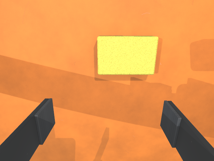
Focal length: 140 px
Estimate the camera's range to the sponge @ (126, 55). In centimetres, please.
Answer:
21.3 cm.
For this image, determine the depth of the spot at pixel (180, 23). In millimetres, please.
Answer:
221 mm.
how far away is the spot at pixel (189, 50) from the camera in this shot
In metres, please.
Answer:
0.235 m.
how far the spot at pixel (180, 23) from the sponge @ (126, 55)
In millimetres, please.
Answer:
100 mm.
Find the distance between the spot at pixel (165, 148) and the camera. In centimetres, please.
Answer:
30.7 cm.
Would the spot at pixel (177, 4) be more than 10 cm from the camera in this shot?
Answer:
Yes.
